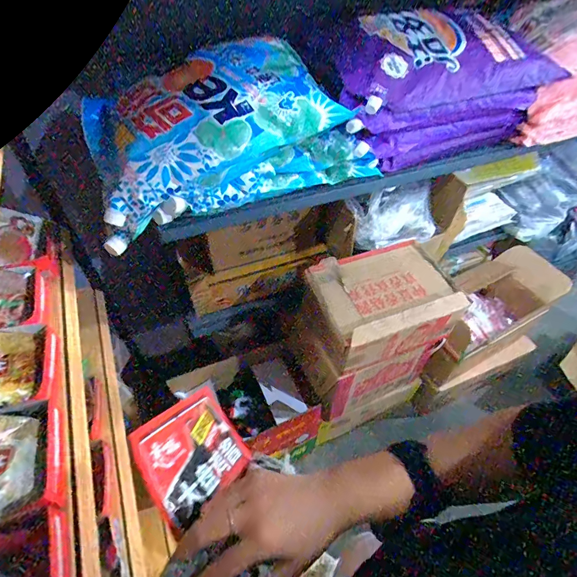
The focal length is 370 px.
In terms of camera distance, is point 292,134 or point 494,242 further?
point 494,242

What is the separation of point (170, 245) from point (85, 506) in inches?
23.92

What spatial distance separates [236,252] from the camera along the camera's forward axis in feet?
3.17

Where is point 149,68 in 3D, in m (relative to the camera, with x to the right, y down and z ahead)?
(-0.284, -0.448, 0.747)

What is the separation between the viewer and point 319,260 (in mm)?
971

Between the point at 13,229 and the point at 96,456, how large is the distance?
52.7 cm

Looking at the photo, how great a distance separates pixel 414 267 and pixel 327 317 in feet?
0.92

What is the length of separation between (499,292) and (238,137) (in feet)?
3.56

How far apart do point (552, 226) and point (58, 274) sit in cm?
154.8

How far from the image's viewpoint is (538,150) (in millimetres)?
1025

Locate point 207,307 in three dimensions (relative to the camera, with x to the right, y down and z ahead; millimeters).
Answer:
(-233, 54, 1048)

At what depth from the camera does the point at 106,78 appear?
2.521 feet

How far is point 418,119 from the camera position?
77.9 centimetres

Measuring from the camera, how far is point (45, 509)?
0.50 m

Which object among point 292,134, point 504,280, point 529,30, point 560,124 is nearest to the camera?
point 292,134

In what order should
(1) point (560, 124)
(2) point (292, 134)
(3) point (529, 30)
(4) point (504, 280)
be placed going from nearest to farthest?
1. (2) point (292, 134)
2. (3) point (529, 30)
3. (1) point (560, 124)
4. (4) point (504, 280)

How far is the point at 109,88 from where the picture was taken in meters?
0.77

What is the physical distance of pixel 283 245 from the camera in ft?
3.17

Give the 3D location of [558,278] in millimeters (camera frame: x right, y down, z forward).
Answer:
(888, -32, 1206)

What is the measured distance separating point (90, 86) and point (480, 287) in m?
1.30

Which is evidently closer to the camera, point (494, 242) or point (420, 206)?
point (420, 206)

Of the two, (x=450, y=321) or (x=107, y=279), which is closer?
(x=450, y=321)

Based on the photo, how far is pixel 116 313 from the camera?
107.8 cm
